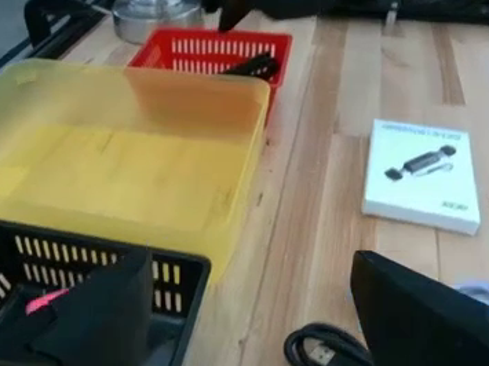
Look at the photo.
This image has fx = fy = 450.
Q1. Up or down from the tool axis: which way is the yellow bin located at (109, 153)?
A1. Down.

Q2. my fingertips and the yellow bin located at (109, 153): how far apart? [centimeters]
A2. 34.2 cm.

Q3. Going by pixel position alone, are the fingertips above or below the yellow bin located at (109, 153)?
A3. Below.

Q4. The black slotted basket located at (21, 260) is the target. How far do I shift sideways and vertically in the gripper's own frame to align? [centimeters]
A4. 14.2 cm left, 8.9 cm down.

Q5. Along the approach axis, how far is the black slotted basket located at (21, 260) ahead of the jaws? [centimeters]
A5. 17.0 cm.

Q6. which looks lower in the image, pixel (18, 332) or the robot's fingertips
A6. Pixel (18, 332).

